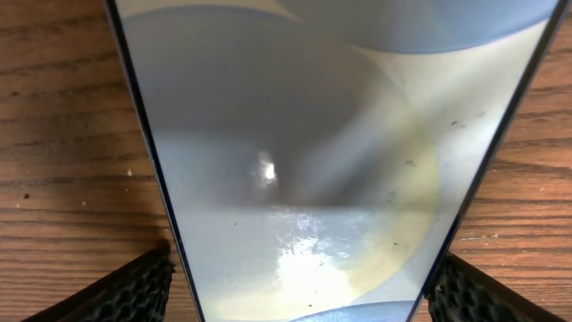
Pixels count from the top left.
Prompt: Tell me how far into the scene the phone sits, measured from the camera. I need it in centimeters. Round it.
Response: 7

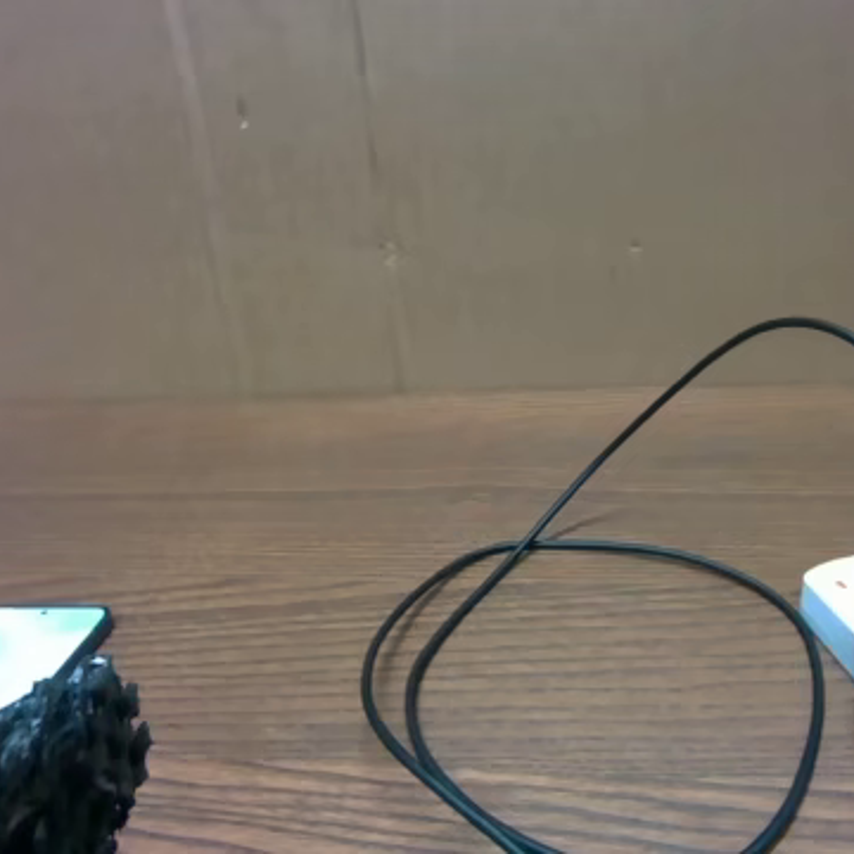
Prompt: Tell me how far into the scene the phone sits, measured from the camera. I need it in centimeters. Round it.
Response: 38

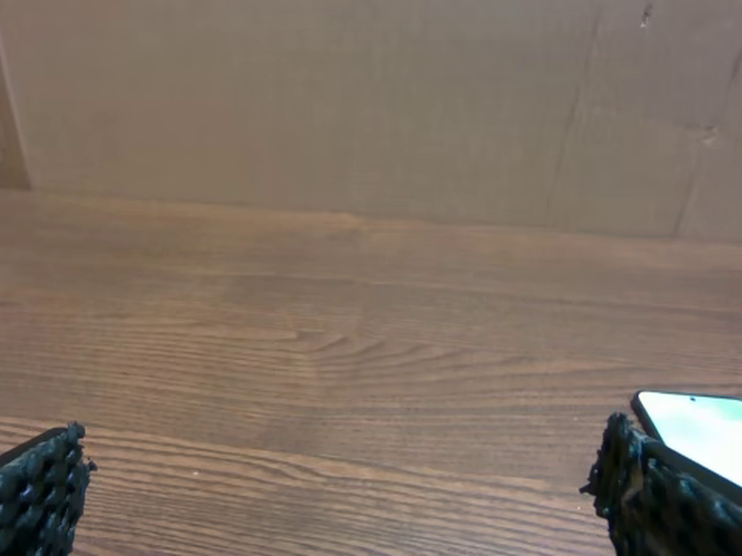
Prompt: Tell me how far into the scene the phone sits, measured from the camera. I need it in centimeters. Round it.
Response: 31

